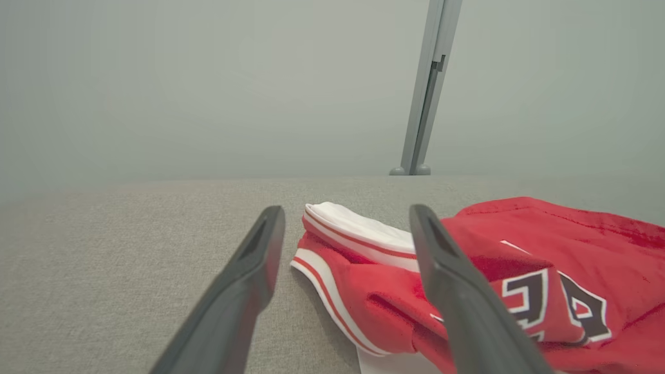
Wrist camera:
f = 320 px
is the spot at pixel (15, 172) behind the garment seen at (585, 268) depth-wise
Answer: Yes
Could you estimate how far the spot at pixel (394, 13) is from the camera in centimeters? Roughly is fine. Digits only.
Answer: 61
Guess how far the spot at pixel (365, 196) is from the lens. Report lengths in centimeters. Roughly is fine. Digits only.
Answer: 40
